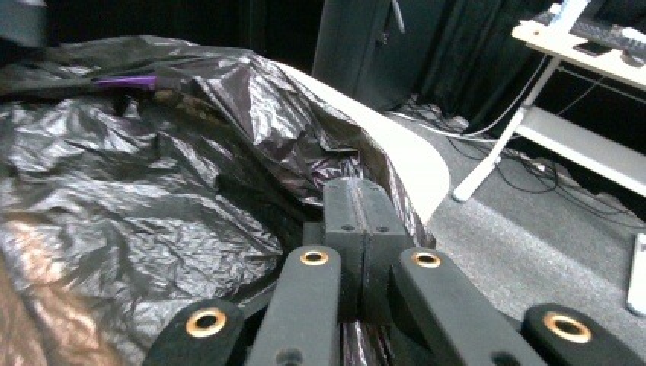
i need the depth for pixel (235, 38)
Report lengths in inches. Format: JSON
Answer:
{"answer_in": 58.7}
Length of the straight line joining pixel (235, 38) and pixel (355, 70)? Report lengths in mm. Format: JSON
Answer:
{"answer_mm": 564}
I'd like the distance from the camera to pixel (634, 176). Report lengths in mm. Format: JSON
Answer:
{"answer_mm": 1386}
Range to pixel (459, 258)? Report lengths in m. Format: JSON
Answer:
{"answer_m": 1.300}
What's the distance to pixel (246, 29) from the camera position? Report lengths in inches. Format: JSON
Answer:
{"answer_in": 56.7}
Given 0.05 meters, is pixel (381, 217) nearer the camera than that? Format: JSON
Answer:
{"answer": false}
